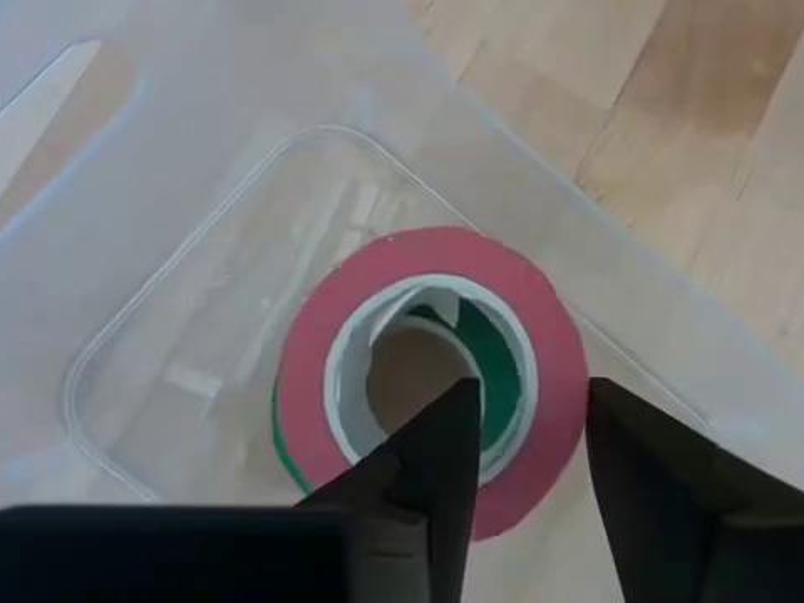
Is the red tape roll near (360, 319) to the gripper's left or to its right? Reply in plain English.
Left!
Vertically, in the gripper's view, how far is the red tape roll near (360, 319) from the jaws' center line? Measure in centimeters. Reply in plain English.
1.6 cm up relative to the gripper axis.
What is the distance between the camera and the red tape roll near (360, 319)? Measure in centimeters. Reply in plain English.
About 10.9 cm.
